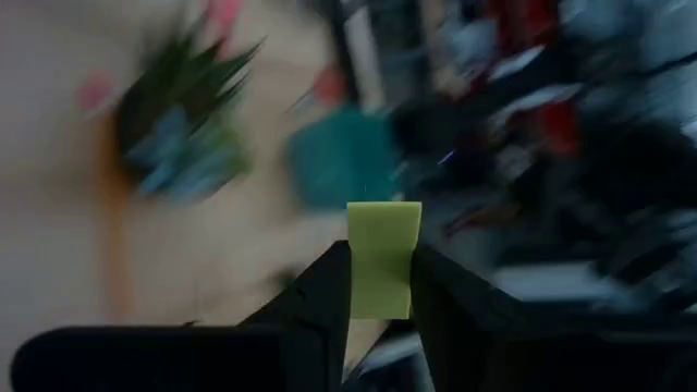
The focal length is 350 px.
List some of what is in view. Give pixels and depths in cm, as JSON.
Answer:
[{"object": "yellow eraser", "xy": [383, 235], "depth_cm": 10.0}]

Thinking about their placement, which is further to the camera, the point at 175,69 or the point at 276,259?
the point at 276,259

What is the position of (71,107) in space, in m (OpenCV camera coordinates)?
(-0.213, -0.070, 0.266)

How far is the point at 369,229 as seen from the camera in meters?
0.100

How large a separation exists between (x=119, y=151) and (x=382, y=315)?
250mm

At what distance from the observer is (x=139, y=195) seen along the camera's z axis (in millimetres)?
303

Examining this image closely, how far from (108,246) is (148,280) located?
0.143 ft

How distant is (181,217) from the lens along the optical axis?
33.4cm

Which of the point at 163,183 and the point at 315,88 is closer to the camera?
the point at 163,183

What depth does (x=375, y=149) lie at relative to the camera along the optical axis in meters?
0.631

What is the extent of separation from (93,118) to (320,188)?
0.250 meters

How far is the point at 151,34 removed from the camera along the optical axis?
0.334 m

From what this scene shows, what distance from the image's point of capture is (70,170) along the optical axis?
25.9cm

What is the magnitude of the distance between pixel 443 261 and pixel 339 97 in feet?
1.995

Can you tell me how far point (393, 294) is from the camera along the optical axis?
4.22 inches

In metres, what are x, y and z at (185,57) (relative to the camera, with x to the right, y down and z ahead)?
(-0.116, -0.100, 0.246)

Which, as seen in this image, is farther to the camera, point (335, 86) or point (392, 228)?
point (335, 86)

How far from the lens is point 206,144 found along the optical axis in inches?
10.75
